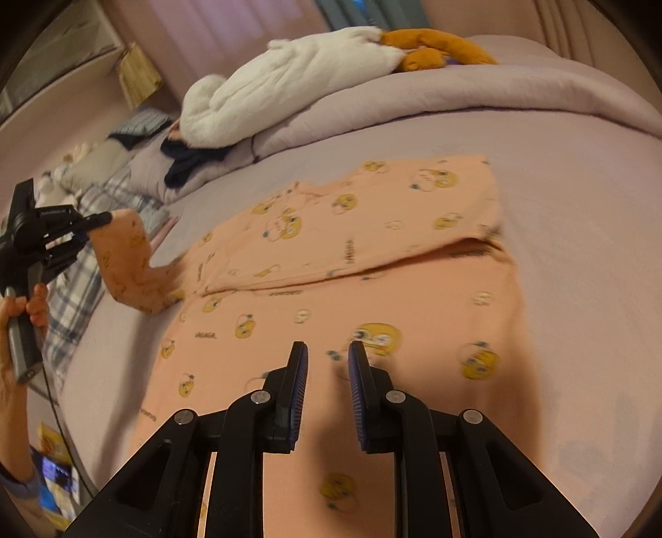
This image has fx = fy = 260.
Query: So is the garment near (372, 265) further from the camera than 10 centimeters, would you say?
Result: yes
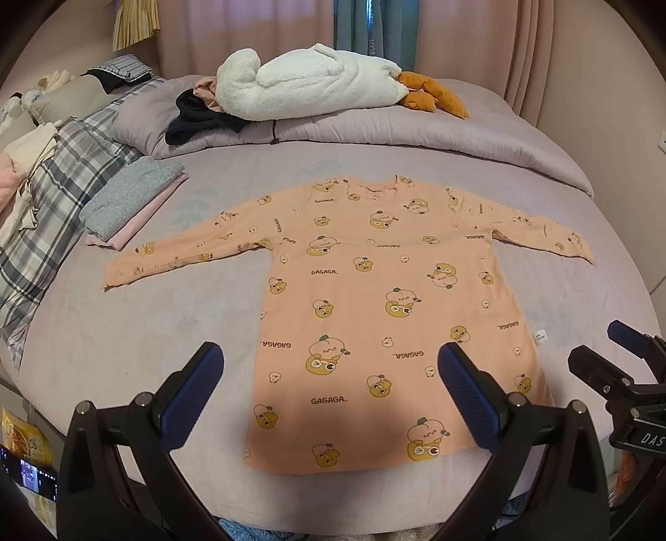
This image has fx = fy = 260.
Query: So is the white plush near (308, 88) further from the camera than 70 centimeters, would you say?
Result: no
